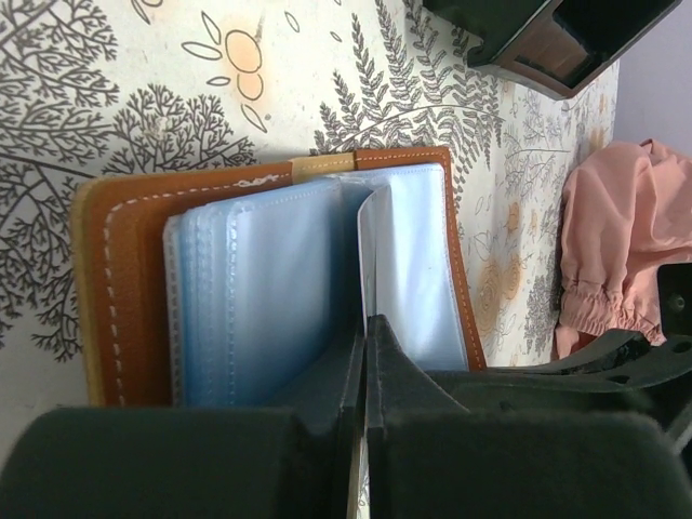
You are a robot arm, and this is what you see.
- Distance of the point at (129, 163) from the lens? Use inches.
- About 3.8 in.
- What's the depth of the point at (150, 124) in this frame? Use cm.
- About 10.0 cm.
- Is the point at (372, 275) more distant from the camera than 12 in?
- No.
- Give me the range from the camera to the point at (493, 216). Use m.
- About 0.256 m.
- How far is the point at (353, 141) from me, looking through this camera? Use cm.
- About 15.3 cm.
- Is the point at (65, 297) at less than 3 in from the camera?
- No.
